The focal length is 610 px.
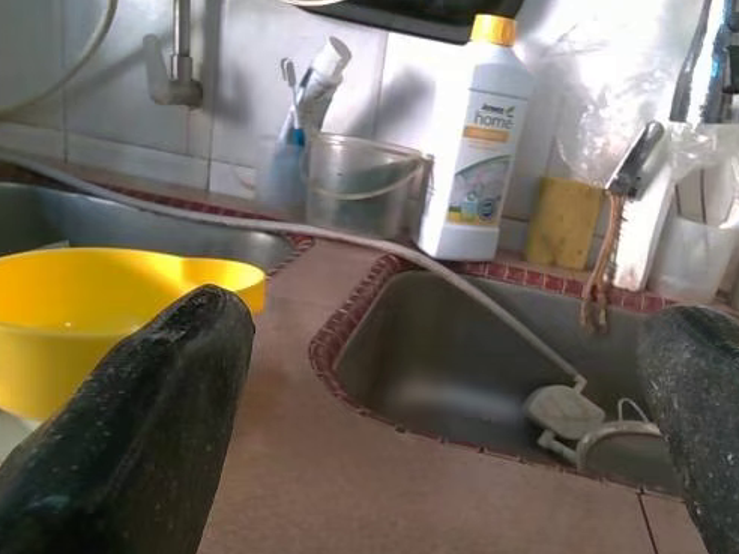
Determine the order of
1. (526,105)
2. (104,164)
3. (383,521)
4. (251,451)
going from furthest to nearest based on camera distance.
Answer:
(104,164), (526,105), (251,451), (383,521)

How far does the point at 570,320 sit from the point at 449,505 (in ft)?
1.276

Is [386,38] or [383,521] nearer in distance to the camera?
[383,521]

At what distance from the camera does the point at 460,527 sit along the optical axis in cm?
23.7

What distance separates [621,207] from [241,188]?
0.430m

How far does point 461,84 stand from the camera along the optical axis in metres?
0.551

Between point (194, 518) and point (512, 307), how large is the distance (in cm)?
55.4

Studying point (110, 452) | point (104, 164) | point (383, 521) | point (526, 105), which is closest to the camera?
point (110, 452)

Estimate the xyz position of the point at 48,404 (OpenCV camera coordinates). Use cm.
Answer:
(-11.6, 4.6, 22.0)

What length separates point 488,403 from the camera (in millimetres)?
625

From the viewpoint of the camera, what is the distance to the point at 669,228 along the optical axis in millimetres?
581

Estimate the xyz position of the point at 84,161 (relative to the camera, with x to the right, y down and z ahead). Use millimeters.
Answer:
(-356, -144, 767)

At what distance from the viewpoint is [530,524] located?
24.5cm

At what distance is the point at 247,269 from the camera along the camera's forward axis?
0.306m

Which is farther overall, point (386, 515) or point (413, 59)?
point (413, 59)

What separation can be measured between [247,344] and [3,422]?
211 mm

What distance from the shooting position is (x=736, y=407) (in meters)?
0.073

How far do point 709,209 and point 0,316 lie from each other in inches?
22.75

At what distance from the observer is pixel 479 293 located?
58.9 centimetres

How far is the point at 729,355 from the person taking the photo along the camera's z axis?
7.7cm

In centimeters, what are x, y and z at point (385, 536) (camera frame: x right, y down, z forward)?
(0.6, 10.0, 22.8)

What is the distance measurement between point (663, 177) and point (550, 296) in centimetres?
15.4

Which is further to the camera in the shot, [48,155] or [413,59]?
[48,155]
